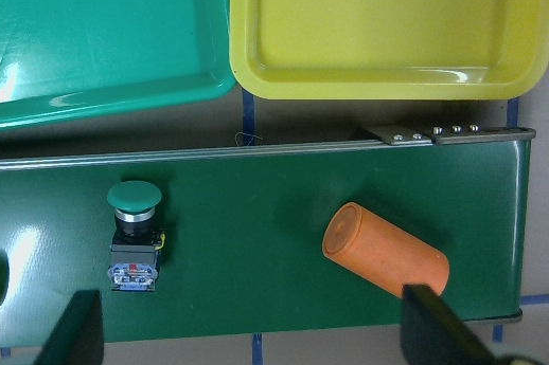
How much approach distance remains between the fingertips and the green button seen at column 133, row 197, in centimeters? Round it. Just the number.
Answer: 20
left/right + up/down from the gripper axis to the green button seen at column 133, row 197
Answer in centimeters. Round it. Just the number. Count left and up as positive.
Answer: 7, -2
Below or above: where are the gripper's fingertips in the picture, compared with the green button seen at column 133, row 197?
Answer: below
